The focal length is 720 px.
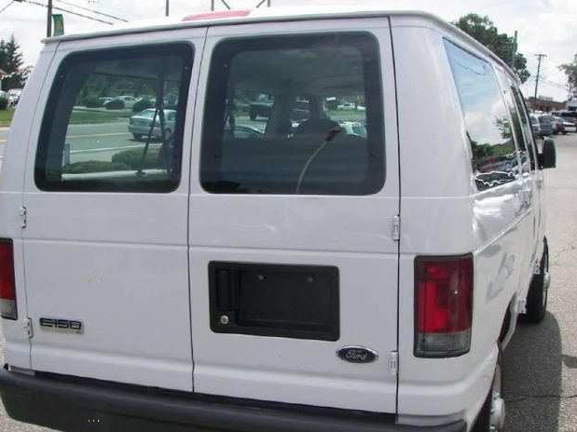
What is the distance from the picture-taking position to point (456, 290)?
2653 mm

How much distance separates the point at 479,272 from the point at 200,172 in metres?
1.18

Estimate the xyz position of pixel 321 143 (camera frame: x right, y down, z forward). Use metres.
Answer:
(0.13, -0.28, 2.85)

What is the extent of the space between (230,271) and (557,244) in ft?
28.6

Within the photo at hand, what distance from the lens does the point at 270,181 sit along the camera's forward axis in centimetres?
285

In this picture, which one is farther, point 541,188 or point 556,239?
point 556,239

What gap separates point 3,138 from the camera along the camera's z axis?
30.2m

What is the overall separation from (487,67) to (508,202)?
80cm

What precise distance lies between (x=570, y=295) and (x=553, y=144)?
8.31 ft

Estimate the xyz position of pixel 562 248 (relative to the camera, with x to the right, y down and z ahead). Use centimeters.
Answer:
(388, 46, 1027)

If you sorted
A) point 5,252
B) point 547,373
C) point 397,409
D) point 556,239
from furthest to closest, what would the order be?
point 556,239, point 547,373, point 5,252, point 397,409

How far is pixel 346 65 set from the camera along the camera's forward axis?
2.84 m

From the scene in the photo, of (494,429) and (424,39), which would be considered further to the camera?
(494,429)

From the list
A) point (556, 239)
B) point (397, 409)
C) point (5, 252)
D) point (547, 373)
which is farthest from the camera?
point (556, 239)

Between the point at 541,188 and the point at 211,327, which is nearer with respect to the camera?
the point at 211,327

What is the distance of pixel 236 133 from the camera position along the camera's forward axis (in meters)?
2.98

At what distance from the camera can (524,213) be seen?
13.8ft

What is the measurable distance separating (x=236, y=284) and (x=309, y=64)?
93 cm

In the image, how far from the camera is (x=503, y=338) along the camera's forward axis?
3.80 m

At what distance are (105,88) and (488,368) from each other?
2094 millimetres

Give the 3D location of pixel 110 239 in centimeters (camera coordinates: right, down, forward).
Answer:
(-76, 10, 305)

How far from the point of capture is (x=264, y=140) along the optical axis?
9.68 ft

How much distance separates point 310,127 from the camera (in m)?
2.93
